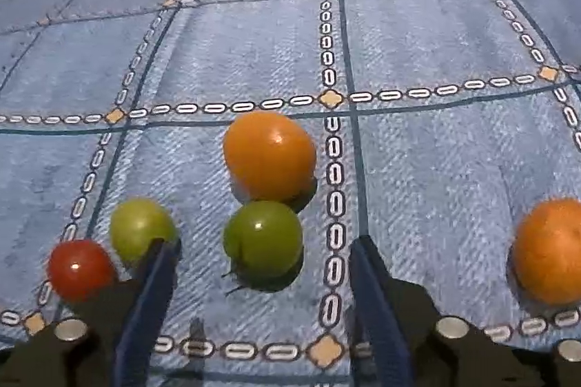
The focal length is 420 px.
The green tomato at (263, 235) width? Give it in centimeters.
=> 2.9
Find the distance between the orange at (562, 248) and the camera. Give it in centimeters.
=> 11.4
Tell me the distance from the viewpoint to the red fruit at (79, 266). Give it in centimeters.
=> 15.3
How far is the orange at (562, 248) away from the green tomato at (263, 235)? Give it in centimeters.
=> 10.7
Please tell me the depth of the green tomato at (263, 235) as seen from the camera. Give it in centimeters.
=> 14.9
